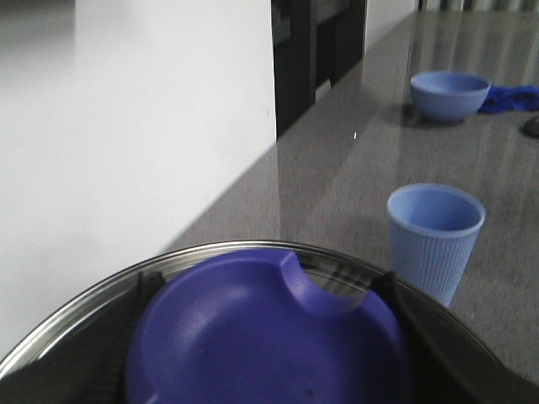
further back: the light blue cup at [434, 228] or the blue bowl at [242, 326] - The light blue cup.
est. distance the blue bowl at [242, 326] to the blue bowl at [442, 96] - 78.1 centimeters.
